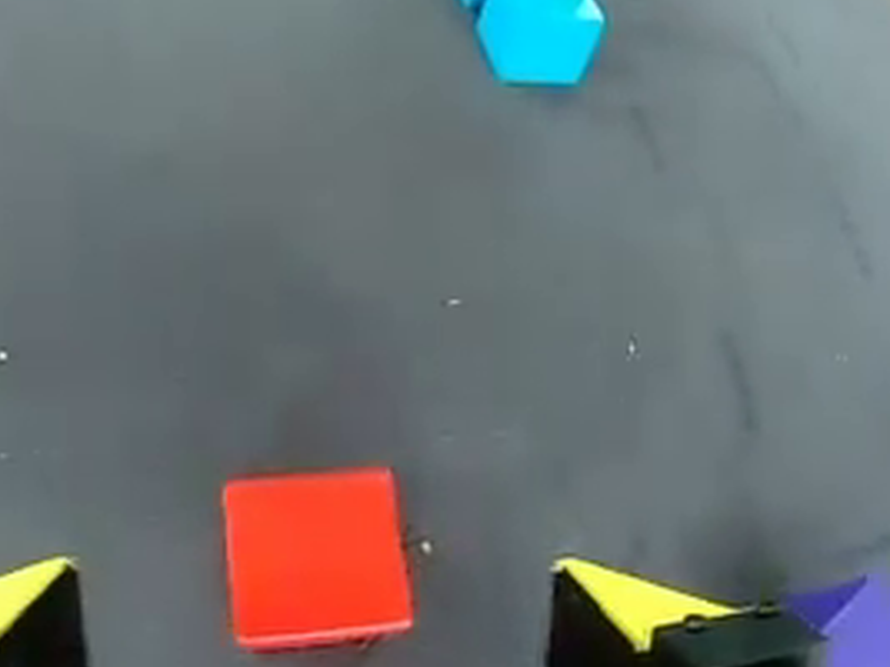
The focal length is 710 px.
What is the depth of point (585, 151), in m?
0.209
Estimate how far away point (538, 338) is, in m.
0.176
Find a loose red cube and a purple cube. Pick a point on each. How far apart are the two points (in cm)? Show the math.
Loose red cube: pixel (318, 558), depth ≈ 11.6 cm
Purple cube: pixel (855, 631), depth ≈ 11.3 cm
Gap across the image ≈ 11.9 cm
Depth gap = 11.6 - 11.3 = 0.3 cm
Distance = √(gap across the image² + depth gap²) = √(11.9² + 0.3²) = 11.9 cm
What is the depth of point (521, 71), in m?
0.219
